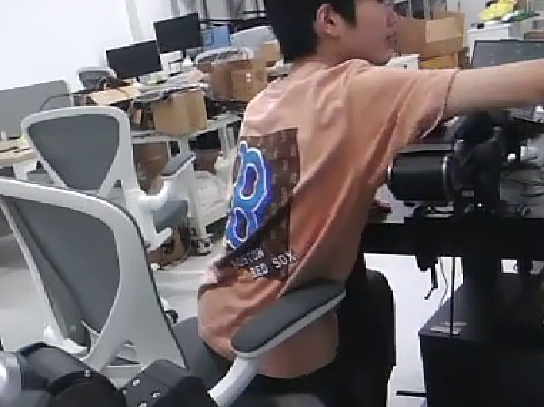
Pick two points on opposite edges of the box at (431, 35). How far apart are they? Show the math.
Real size ≈ 32.1 cm
Opposite edges: (431, 19), (431, 57)
Size in pixels = 57 - 19 = 38 px
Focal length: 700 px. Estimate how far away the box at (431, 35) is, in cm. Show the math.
Depth = focal length × real size / size in pixels = 700 × 32.1 / 38 = 591.3 cm
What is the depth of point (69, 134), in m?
2.72
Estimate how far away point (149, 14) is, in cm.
615.9
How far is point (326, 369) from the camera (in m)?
1.50
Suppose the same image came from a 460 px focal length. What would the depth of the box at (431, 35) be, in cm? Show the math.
Depth = focal length × real size / size in pixels = 460 × 32.1 / 38 = 388.6 cm
